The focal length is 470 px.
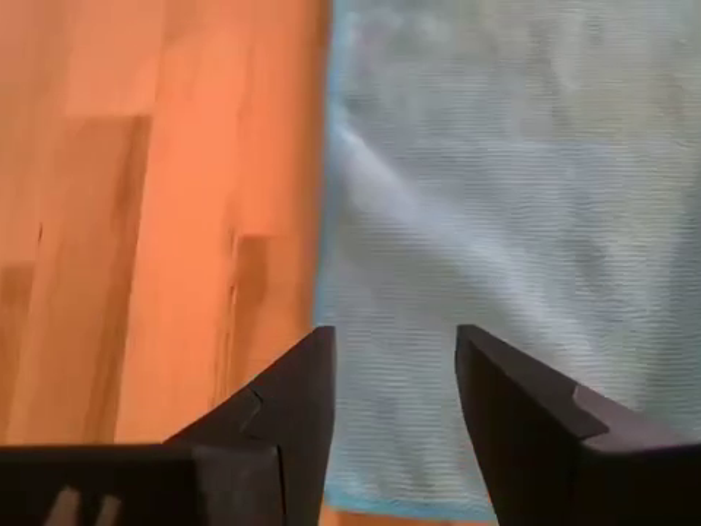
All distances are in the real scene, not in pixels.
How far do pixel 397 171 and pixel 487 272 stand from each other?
0.178ft

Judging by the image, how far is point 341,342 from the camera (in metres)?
0.184

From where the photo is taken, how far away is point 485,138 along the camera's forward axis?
19.6 cm

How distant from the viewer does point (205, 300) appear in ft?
0.627

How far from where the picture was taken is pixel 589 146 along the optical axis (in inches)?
7.57

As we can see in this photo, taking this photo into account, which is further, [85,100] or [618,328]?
[85,100]

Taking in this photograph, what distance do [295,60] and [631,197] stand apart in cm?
15.2

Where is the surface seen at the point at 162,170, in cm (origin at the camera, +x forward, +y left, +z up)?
(20.4, 8.1, 4.0)

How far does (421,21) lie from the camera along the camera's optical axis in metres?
0.209

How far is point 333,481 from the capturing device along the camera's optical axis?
174mm

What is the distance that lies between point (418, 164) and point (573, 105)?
69 millimetres

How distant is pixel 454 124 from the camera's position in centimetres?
19.8

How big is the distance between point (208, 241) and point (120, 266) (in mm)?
38

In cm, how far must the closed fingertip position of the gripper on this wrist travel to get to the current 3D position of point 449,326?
7.8

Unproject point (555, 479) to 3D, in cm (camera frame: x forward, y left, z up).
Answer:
(6.4, -2.8, -2.9)

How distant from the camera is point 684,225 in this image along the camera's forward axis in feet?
0.601

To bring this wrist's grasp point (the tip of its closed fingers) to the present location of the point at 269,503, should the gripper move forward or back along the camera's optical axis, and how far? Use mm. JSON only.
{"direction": "back", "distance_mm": 55}

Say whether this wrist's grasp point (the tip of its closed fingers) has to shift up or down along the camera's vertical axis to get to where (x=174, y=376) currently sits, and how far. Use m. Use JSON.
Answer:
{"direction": "down", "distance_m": 0.025}

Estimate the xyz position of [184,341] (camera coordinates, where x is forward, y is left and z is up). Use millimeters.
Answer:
(188, 66, -31)

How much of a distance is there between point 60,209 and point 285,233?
10.0cm

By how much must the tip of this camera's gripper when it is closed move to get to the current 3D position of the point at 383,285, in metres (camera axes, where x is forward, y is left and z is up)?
(0.078, -0.002, 0.010)

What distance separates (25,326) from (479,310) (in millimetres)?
184

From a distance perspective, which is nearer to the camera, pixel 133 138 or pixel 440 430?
pixel 440 430

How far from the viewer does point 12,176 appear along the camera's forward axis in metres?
0.209
